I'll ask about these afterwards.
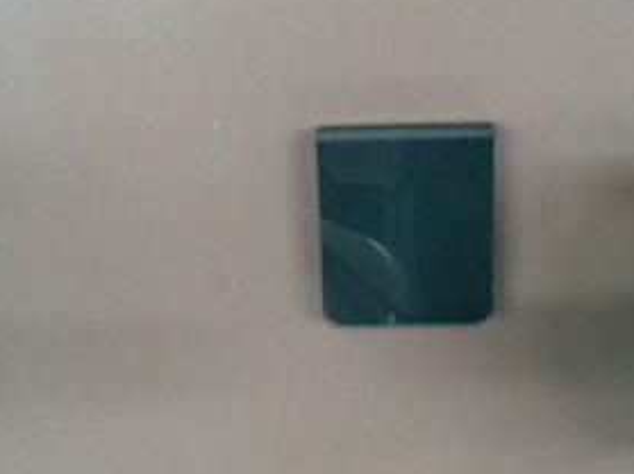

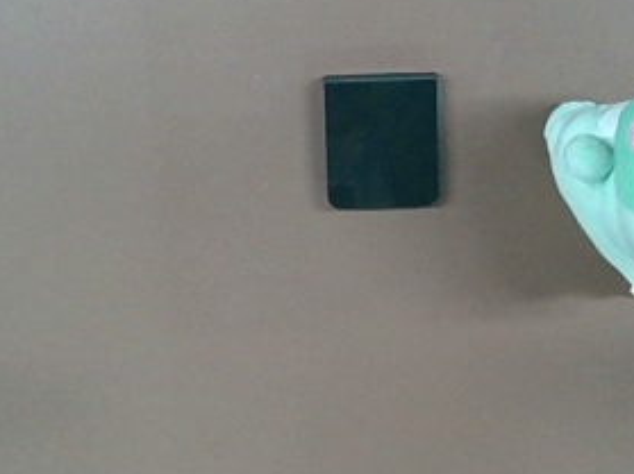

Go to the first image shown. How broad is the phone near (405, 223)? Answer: Measured across, the phone near (405, 223) comes to 7 centimetres.
